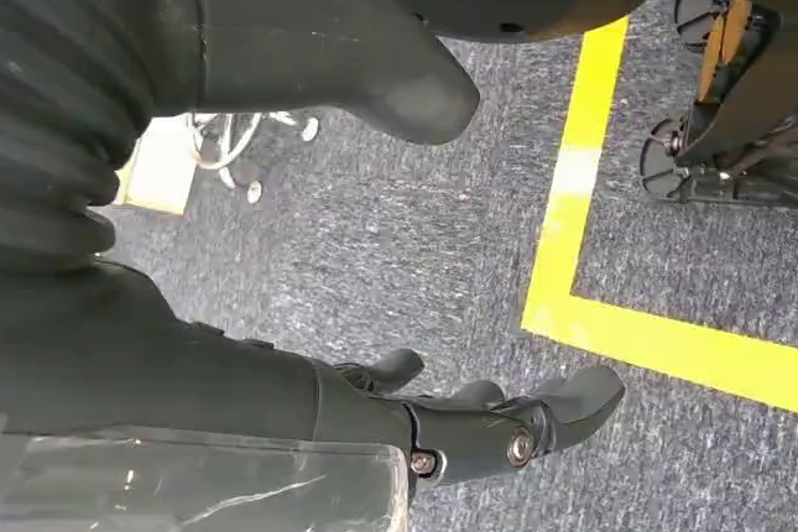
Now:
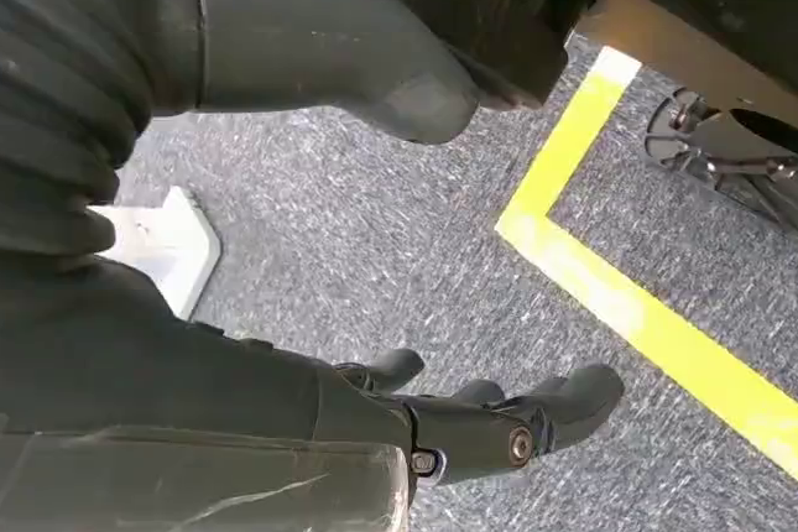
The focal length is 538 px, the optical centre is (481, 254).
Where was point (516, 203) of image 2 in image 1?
[535, 294]
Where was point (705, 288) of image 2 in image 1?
[769, 300]
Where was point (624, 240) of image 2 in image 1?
[662, 286]
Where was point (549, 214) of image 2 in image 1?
[574, 291]
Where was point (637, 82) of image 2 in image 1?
[610, 138]
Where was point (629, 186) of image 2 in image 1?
[643, 233]
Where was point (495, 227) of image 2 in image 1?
[521, 325]
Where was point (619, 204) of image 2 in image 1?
[641, 254]
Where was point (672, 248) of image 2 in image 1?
[715, 274]
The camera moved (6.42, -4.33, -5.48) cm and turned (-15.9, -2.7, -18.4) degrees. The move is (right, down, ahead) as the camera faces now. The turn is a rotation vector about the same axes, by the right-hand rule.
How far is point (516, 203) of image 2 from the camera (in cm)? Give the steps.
Same point in image 1: (535, 294)
Lens distortion: small
Without the rotation = (535, 294) rotated by (15.9, 2.7, 18.4) degrees = (570, 165)
Parallax in x = 570 - 516 = 54 px
Pixels from centre = 570 - 481 = 89 px
Depth = (focal length × move right - pixels from centre × move ahead) / parallax = (538 × 6.42 - 89 × (-5.48)) / 54 = (3453.96 - (-487.72)) / 54 = 3941.68 / 54 = 73.0 cm
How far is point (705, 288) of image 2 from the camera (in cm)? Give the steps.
Same point in image 1: (769, 300)
Lens distortion: small
Without the rotation = (769, 300) rotated by (15.9, 2.7, 18.4) degrees = (793, 247)
Parallax in x = 793 - 705 = 88 px
Pixels from centre = 793 - 481 = 312 px
Depth = (focal length × move right - pixels from centre × move ahead) / parallax = (538 × 6.42 - 312 × (-5.48)) / 88 = (3453.96 - (-1709.76)) / 88 = 5163.72 / 88 = 58.7 cm
